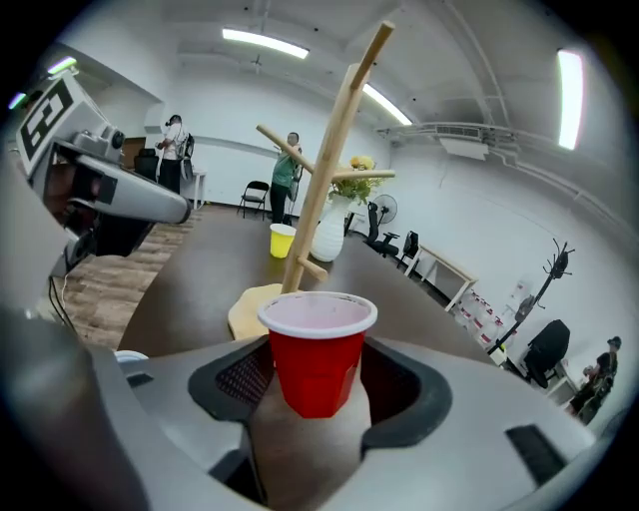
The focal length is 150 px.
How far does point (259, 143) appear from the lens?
2529 mm

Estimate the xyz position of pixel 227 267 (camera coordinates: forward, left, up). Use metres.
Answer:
(0.289, 0.193, -0.013)

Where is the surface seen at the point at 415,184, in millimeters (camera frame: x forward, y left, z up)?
(3033, -2334, 1872)

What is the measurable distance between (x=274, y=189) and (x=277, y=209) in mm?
332

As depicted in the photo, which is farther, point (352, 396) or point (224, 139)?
point (224, 139)

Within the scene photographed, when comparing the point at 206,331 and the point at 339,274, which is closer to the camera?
the point at 206,331

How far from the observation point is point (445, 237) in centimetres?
247.4

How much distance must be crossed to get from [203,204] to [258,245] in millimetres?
3580

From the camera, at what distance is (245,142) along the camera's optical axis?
2.421 m

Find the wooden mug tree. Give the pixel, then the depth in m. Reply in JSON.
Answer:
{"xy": [322, 169], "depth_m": 0.122}

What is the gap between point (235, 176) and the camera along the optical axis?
2771mm

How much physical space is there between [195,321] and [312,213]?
212 mm

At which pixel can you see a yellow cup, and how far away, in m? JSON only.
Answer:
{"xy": [282, 240], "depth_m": 0.361}

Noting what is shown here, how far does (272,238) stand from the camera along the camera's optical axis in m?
0.373

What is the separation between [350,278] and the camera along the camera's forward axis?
42.0cm

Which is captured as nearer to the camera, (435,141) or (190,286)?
(190,286)

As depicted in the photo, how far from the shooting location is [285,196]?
7.625 ft

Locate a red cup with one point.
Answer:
(318, 349)

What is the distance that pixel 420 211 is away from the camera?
9.672 feet

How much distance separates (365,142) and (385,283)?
427.1cm
